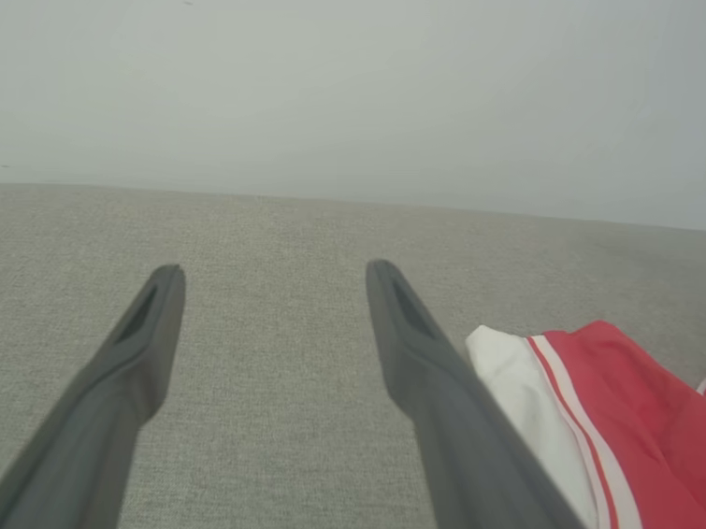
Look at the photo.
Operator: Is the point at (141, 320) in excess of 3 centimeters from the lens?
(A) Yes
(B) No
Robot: (A)
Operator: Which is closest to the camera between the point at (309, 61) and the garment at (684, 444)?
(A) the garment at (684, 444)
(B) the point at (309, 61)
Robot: (A)
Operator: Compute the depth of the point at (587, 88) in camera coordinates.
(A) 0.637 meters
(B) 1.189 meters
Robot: (A)
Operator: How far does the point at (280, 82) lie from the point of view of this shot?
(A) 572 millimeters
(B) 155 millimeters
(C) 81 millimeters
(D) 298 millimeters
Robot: (A)
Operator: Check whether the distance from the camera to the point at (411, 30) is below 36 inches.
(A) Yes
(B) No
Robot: (A)
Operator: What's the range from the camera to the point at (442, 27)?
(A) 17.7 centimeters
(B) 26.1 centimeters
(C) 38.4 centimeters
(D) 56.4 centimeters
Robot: (D)
